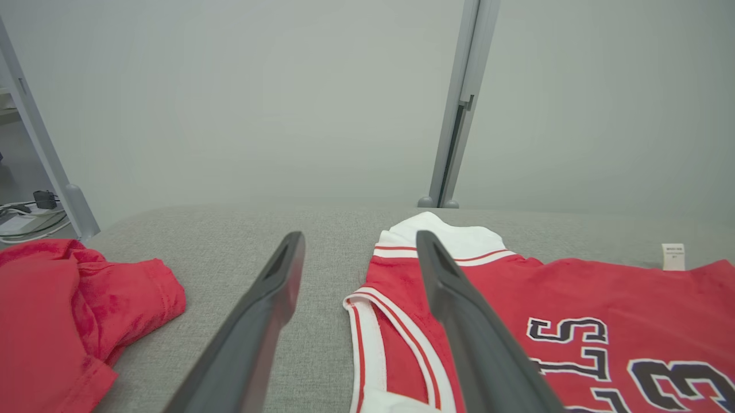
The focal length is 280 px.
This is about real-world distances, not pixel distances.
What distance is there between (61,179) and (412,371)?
1023mm

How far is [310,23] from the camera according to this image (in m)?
0.57

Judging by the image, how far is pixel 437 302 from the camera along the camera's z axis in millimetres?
83

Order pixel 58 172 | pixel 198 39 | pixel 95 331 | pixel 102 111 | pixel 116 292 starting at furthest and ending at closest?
pixel 58 172
pixel 102 111
pixel 198 39
pixel 116 292
pixel 95 331

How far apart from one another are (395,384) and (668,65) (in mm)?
899

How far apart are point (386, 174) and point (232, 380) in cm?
70.7

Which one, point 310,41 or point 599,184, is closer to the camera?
point 310,41

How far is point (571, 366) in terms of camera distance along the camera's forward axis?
0.21 metres

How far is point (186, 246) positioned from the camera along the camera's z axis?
0.33 m

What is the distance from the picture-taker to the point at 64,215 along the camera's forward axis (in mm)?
982

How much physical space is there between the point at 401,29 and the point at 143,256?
1.992 ft

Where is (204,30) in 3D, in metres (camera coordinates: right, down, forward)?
(-0.341, -0.398, 0.572)

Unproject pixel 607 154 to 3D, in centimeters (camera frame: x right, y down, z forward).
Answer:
(61.4, -16.7, 69.6)

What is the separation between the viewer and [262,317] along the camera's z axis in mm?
70

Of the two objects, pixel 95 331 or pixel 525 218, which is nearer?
pixel 95 331

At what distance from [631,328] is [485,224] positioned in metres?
0.20

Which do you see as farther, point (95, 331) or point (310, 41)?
point (310, 41)

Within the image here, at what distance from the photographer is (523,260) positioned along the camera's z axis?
306 mm

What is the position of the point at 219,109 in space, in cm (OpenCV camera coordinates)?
(-34.6, -26.0, 65.4)

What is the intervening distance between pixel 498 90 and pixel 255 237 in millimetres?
604

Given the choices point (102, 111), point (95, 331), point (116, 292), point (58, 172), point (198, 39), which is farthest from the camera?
point (58, 172)

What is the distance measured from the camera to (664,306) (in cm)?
25.8

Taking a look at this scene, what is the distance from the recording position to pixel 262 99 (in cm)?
64.4
